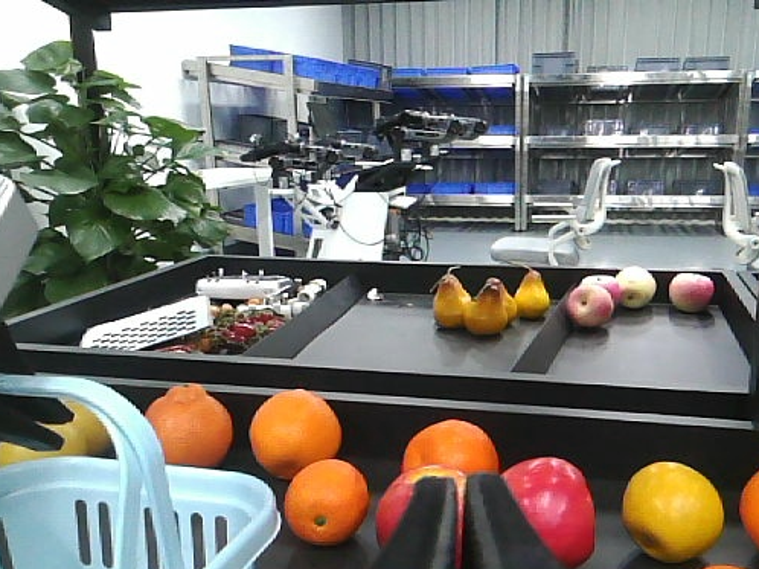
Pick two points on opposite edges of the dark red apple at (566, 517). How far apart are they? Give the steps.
True size ~ 8.7 cm
Opposite edges: (533, 459), (589, 556)
Apparent size = sqrt((589 - 533)**2 + (556 - 459)**2) = 112 px
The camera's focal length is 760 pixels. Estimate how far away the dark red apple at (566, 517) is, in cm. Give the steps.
Depth = focal length * true size / apparent size = 760 * 8.7 / 112 = 59.0 cm
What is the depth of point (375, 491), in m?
0.773
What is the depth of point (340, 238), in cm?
336.4
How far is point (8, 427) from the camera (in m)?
0.352
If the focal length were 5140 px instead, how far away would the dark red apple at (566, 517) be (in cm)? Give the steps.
Depth = focal length * true size / apparent size = 5140 * 8.7 / 112 = 399.3 cm
